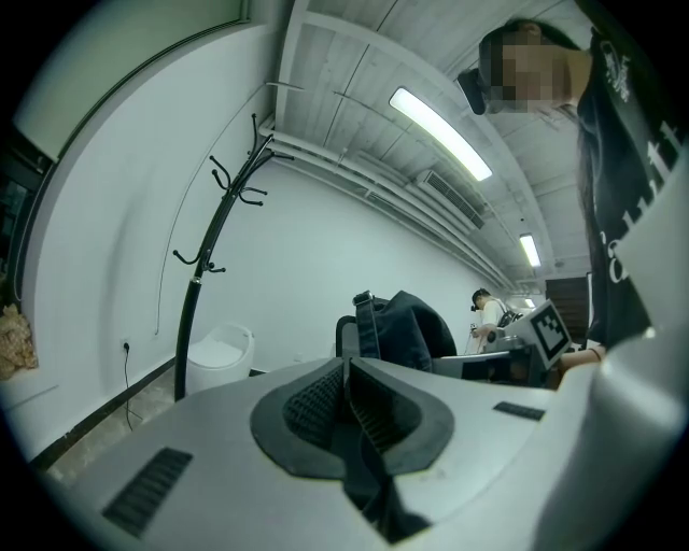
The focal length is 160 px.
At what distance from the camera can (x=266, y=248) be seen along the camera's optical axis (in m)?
1.669

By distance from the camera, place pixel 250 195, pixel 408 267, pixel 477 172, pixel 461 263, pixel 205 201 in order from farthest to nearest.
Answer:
pixel 461 263, pixel 408 267, pixel 250 195, pixel 477 172, pixel 205 201

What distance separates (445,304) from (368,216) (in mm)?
1991

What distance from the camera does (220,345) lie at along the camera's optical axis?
3.591 ft

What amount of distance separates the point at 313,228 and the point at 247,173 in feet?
4.231

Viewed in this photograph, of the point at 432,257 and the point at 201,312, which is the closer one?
the point at 201,312

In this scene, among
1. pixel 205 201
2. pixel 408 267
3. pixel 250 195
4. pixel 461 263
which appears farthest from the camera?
pixel 461 263

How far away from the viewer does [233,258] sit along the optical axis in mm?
1531

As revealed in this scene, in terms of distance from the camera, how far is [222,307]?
4.727 feet

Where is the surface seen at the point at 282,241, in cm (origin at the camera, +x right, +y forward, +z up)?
(-71.6, 173.7, 38.1)

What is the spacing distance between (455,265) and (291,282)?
2.932 meters

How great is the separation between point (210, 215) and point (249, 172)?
1122mm

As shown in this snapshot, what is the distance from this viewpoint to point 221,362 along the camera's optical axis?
91.0 centimetres

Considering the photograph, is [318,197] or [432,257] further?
[432,257]

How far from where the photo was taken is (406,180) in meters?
1.905

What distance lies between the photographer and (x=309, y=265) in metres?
1.821

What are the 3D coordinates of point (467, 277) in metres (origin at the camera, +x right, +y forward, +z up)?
(2.524, 2.924, -0.035)

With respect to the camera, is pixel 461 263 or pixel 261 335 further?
pixel 461 263

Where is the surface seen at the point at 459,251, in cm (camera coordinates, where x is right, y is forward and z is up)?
(221.6, 280.6, 47.6)

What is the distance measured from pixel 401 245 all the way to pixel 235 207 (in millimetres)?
2242

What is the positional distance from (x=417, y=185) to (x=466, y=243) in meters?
1.415

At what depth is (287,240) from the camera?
1.758 meters

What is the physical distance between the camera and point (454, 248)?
2.773m
